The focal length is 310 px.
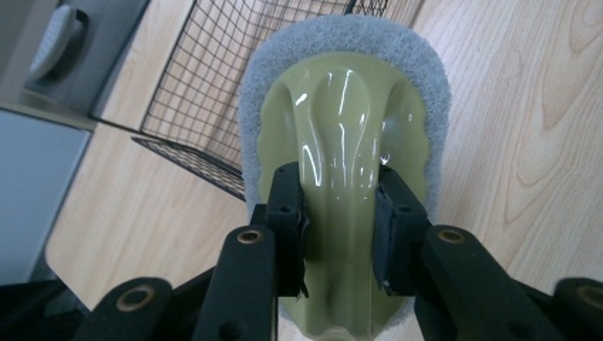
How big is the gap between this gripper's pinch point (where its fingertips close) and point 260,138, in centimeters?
3.1

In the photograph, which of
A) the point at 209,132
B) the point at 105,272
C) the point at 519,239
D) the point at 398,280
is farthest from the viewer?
the point at 105,272

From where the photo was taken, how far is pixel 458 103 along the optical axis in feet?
0.78

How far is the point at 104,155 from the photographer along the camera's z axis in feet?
1.32

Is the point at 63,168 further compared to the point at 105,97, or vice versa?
the point at 105,97

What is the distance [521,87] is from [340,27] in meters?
0.20

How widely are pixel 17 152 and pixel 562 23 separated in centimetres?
149.9

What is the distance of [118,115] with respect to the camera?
0.40m

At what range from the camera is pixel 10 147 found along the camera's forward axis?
107.8 centimetres

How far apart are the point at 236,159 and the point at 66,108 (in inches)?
63.46

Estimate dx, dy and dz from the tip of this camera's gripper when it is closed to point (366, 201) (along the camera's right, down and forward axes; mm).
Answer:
(8, 1, -29)

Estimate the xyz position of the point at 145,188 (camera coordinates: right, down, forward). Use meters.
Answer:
(-0.184, 0.021, 0.362)

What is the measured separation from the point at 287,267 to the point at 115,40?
1764 millimetres

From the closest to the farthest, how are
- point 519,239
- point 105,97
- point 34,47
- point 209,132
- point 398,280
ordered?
point 398,280, point 519,239, point 209,132, point 34,47, point 105,97

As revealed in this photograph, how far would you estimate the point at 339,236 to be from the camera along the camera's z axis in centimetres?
8.6

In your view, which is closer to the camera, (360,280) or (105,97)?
(360,280)

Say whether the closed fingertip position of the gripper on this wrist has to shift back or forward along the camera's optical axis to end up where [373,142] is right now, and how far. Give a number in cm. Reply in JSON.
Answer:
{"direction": "back", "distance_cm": 3.0}

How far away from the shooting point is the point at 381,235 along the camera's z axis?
0.08 m

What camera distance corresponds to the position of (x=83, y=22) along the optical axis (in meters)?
1.59

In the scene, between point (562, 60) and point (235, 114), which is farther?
point (235, 114)

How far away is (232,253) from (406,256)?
4.3cm

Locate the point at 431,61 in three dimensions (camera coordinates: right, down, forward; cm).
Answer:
(4.1, -3.4, 9.6)

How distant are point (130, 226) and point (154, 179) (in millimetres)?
64

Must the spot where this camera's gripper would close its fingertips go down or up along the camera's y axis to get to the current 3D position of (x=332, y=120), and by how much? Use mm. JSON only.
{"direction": "up", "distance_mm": 21}

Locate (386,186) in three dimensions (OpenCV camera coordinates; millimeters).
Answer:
(23, 4, 85)

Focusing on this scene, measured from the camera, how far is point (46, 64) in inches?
58.64

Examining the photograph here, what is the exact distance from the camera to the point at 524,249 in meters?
0.21
